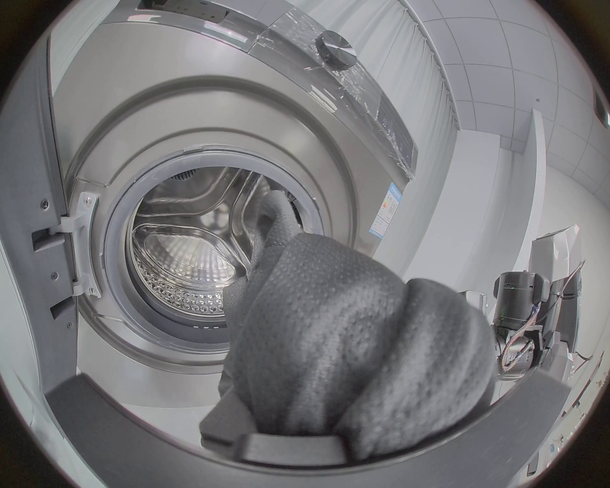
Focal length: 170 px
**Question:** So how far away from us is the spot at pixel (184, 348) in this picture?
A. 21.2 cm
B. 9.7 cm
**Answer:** A

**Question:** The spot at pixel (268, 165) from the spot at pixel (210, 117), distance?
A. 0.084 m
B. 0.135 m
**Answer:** A

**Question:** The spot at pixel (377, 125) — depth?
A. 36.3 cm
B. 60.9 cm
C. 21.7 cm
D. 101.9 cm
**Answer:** C

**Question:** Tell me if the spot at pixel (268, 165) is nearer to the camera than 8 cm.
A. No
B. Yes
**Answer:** A

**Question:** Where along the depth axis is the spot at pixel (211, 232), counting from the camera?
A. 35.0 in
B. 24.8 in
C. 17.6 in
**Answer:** C

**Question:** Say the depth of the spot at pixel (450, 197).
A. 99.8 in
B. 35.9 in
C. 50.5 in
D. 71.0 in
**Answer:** D

